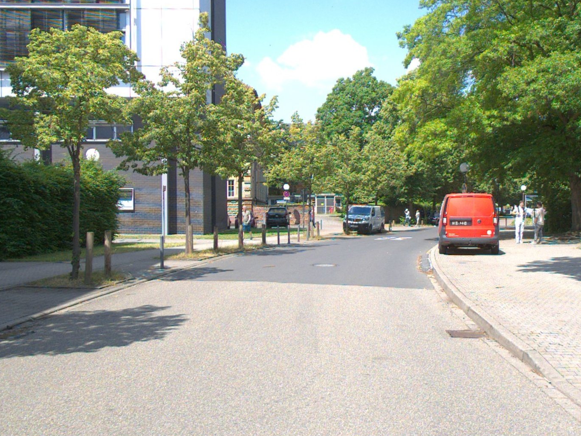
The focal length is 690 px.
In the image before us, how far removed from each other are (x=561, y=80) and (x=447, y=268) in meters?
12.0

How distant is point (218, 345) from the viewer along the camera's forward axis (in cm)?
790

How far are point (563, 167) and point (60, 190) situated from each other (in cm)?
2211

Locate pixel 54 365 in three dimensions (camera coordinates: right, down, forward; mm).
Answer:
(-2386, 1421, 7120)

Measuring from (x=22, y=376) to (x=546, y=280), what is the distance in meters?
9.45

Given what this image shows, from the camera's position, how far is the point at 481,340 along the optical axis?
26.0ft

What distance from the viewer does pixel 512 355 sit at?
7.22m

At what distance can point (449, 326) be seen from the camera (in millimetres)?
8991

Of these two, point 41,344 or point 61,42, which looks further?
point 61,42

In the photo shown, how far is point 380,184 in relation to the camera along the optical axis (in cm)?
5055

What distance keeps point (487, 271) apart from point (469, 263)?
1855mm

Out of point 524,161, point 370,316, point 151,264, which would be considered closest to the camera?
point 370,316

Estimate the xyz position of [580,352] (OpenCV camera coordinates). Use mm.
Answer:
(2943, 1297, 6854)

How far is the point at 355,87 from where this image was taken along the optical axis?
7814 centimetres

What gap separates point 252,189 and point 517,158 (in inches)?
1580

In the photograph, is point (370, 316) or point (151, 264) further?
point (151, 264)

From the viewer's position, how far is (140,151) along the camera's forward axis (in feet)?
72.6

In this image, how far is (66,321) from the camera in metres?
10.0

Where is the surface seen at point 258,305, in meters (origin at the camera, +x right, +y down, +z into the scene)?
(-0.51, 1.32, 10.92)

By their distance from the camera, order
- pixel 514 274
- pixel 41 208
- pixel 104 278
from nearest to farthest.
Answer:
pixel 514 274 → pixel 104 278 → pixel 41 208

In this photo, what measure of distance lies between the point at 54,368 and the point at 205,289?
621 cm

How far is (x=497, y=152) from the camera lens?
33534mm
